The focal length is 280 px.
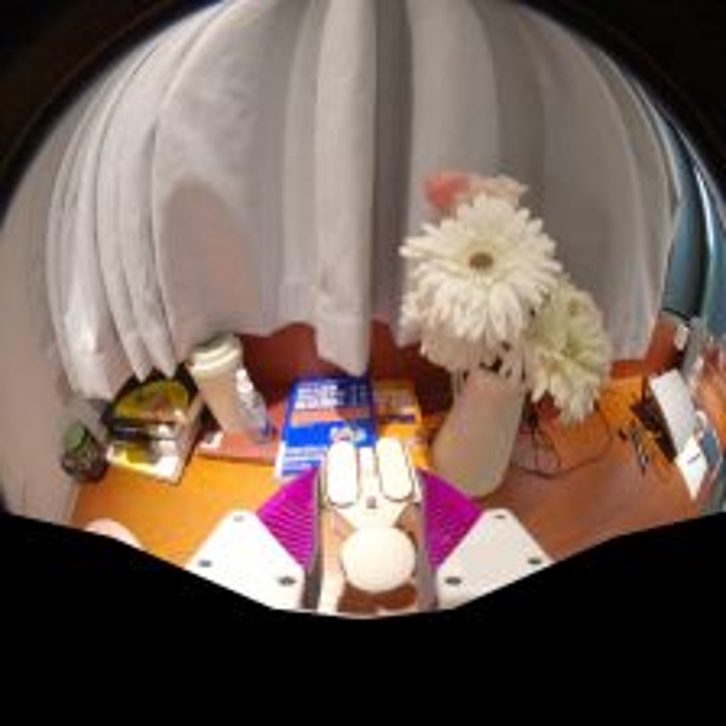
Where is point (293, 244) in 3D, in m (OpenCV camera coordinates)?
(-0.101, -0.169, 0.376)

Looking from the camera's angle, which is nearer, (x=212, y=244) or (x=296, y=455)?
(x=212, y=244)

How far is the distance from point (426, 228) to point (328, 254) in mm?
99

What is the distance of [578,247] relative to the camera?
303mm

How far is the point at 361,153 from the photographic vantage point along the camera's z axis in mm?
201

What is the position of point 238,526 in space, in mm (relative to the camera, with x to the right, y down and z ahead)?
(-47, 62, 86)

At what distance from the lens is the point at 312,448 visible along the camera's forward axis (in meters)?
0.39

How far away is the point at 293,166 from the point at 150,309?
261 mm

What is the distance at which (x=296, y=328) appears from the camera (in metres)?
0.47

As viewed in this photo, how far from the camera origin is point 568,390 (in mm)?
176

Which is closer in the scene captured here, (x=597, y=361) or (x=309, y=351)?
(x=597, y=361)

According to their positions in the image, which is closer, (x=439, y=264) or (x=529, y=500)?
(x=439, y=264)

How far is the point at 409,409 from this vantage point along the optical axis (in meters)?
0.46

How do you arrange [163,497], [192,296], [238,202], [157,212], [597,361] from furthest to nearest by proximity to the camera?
[163,497] → [192,296] → [238,202] → [157,212] → [597,361]

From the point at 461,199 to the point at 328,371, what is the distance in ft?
1.25

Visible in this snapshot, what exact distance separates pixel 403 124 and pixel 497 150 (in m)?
0.12

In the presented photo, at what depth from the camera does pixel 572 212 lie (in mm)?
289

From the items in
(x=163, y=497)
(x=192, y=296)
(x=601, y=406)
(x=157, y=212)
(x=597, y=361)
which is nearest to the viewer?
(x=597, y=361)

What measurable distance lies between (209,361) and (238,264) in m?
0.14

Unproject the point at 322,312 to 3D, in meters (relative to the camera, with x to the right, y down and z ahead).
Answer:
(-0.044, -0.053, 0.301)

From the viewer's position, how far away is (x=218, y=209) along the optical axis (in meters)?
0.25

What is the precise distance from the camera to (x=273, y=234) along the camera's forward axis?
1.148ft

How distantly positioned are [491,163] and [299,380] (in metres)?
0.47
